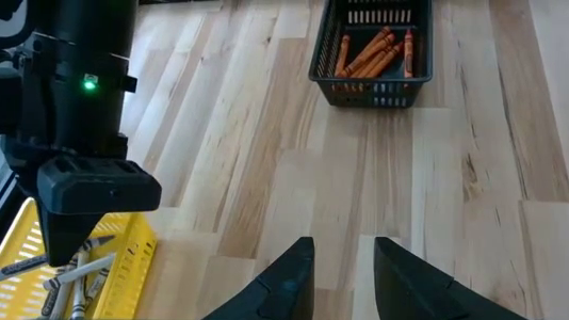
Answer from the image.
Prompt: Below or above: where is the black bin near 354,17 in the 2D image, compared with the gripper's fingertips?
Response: above

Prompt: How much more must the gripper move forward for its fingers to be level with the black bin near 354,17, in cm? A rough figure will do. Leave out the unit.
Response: 37

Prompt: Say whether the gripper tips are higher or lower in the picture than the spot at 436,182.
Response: lower

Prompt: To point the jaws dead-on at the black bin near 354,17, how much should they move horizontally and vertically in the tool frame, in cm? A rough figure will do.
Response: right by 4 and up by 12

